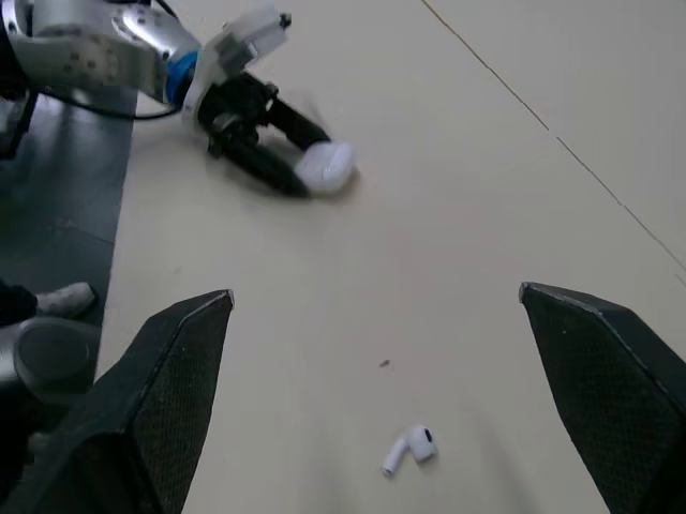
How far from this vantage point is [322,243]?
30.4 centimetres

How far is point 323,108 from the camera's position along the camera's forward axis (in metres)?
0.406

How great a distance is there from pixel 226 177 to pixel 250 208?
0.044 meters

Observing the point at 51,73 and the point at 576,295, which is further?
the point at 51,73

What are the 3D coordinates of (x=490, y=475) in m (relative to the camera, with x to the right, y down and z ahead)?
(0.071, 0.107, 0.204)

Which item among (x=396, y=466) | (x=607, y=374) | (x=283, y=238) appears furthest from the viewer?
(x=283, y=238)

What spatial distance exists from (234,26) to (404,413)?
0.280 m

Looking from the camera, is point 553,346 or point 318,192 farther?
point 318,192

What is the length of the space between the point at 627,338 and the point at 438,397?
0.573ft

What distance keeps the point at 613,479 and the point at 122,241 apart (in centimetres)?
32.1

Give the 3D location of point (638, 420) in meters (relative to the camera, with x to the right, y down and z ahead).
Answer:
(0.045, 0.025, 0.064)

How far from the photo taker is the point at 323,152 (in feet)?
1.125

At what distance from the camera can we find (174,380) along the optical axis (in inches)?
2.71

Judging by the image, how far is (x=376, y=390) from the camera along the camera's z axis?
236 mm

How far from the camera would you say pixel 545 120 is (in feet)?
1.311

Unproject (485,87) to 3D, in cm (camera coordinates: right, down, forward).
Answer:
(14.5, -17.9, 43.5)

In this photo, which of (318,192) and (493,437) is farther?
(318,192)

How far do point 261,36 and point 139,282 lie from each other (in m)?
0.193

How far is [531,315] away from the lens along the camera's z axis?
0.101 metres

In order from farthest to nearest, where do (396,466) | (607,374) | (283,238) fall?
(283,238), (396,466), (607,374)

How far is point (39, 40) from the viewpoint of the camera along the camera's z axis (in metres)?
0.305

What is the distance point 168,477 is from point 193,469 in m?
0.011

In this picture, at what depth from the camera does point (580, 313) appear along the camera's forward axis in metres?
0.079
